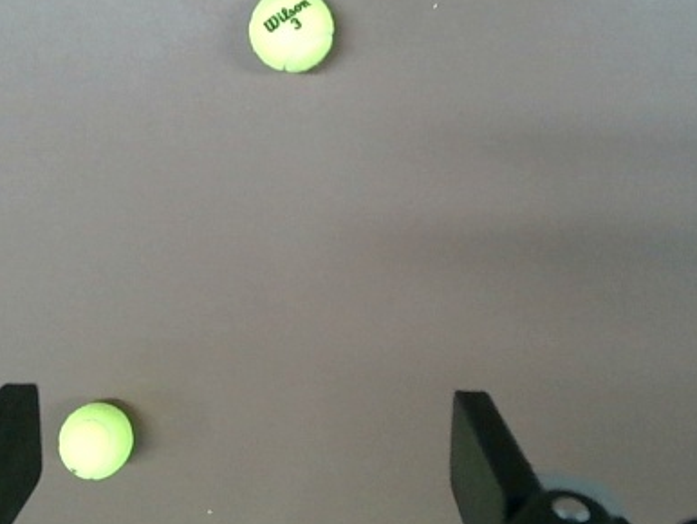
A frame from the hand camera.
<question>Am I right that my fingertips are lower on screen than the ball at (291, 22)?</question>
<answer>yes</answer>
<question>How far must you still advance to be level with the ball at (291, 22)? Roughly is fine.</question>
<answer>approx. 403 mm</answer>
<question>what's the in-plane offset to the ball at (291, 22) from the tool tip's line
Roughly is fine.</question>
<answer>right 10 mm, up 140 mm</answer>
